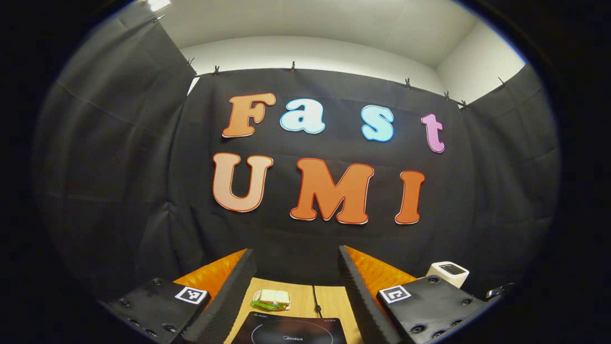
* **distance from camera to the surface at (297, 180) (cm):** 73.6
* **the surface at (309, 293) distance from viewpoint (cm):** 59.5
* **camera-to-surface at (363, 201) distance (cm):** 71.3
